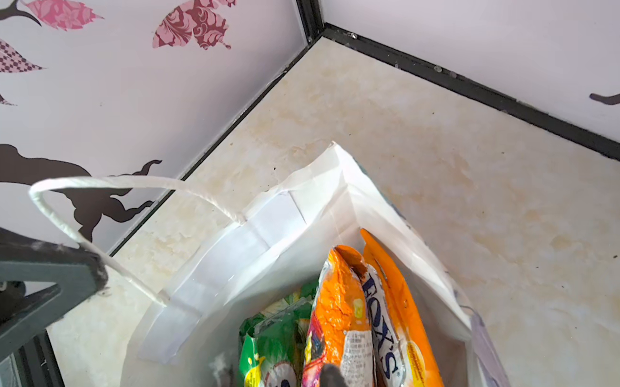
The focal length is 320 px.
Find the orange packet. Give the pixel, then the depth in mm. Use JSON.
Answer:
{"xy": [339, 305], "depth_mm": 195}

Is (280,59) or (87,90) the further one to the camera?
(280,59)

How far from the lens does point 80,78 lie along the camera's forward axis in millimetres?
422

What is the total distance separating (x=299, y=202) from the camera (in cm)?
21.1

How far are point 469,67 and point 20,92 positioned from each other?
62.9 centimetres

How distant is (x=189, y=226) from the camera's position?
1.690 ft

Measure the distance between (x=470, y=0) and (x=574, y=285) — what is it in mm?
343

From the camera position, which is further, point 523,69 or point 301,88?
point 301,88

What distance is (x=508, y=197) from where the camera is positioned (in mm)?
422

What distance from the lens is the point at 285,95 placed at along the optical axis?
0.592 metres

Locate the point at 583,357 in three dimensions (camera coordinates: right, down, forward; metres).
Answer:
(0.260, 0.149, 0.340)

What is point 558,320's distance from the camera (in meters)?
0.356

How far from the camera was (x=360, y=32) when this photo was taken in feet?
2.035

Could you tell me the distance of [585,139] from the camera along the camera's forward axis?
0.445 m

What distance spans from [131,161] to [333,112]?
14.28 inches

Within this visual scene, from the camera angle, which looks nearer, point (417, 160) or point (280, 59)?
point (417, 160)

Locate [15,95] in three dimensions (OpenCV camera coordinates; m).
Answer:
(-0.383, -0.119, 0.377)

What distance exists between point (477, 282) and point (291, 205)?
0.930 feet
